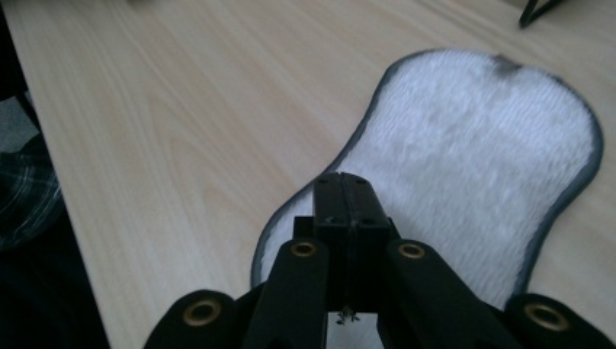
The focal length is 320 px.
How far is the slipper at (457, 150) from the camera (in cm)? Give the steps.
Real span ≈ 10.1 cm
Edge pixels: (372, 97), (558, 213)
Span in pixels = sqrt((558 - 372)^2 + (213 - 97)^2) = 219 px
Depth = focal length * real span / span in pixels = 320 * 10.1 / 219 = 14.8 cm
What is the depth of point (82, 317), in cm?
20.7
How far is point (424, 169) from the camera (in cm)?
15.1
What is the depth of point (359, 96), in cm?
17.7
